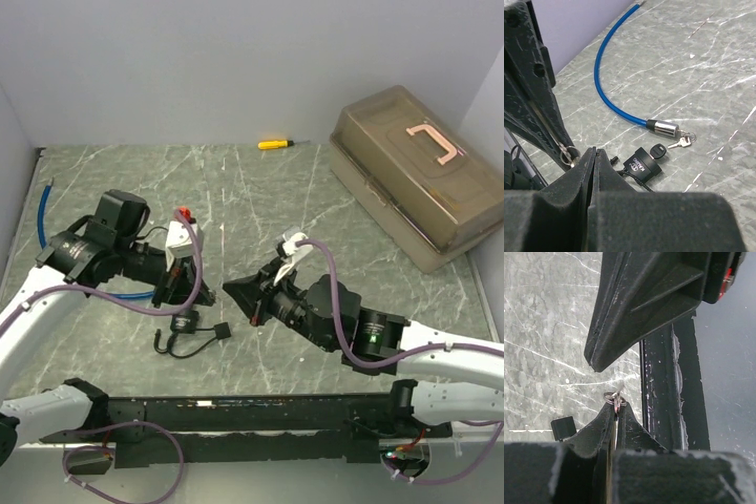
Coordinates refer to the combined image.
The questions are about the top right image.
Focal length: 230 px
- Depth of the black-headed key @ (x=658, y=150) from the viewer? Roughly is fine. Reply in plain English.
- I'd say 42 centimetres.
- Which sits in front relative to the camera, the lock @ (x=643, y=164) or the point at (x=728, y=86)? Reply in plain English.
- The lock @ (x=643, y=164), by the look of it.
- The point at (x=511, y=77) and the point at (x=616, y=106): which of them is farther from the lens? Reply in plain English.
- I think the point at (x=616, y=106).
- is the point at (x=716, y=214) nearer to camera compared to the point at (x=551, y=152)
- Yes
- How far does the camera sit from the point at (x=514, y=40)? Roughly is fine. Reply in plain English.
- Somewhere near 12 centimetres.
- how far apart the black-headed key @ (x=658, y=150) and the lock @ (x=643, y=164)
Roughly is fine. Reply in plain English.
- It comes to 4 centimetres.
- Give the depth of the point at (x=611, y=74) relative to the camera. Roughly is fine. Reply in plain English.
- Roughly 60 centimetres from the viewpoint.
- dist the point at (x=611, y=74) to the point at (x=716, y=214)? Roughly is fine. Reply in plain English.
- Around 59 centimetres.
